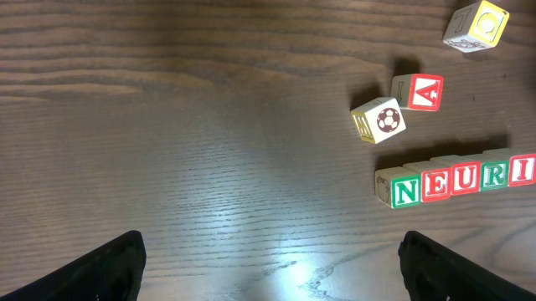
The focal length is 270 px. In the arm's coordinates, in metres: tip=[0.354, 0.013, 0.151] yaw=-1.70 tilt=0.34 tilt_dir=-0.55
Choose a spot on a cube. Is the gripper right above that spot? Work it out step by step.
Cube: pixel (477, 24)
Spot straight below the gripper: (244, 162)
Gap right in the image ≈ 0.195 m
Gap up in the image ≈ 0.122 m
Image right, in the arm's axes = (cos(yaw), sin(yaw)) = (cos(-1.70), sin(-1.70)) = (-0.129, -0.992)
Image up, in the arm's axes = (-sin(yaw), cos(yaw)) = (0.992, -0.129)
Move = gap right × image right + gap up × image up = 0.195 × (-0.129, -0.992) + 0.122 × (0.992, -0.129) = (0.096, -0.209) m
Target = tip + move = (0.354, 0.013) + (0.096, -0.209) = (0.450, -0.196) m
Length of the move = √(0.096² + (-0.209)²) = 0.230 m
Lined up (within 0.02 m)? 0.230 ≥ 0.02, so no
